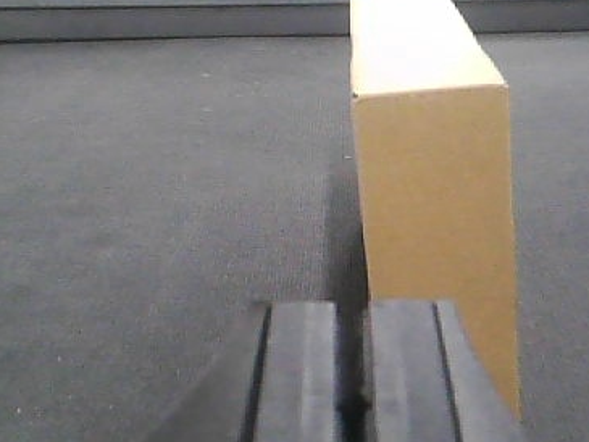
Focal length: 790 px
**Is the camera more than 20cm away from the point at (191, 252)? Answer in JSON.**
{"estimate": true}

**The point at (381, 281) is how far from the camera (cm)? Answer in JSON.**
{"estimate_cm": 28.5}

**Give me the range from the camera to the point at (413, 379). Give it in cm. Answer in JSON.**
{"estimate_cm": 9.8}

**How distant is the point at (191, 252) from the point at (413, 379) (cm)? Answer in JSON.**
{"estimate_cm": 39.7}

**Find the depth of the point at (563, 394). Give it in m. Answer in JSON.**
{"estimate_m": 0.356}

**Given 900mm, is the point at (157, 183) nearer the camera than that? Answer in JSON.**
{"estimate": true}

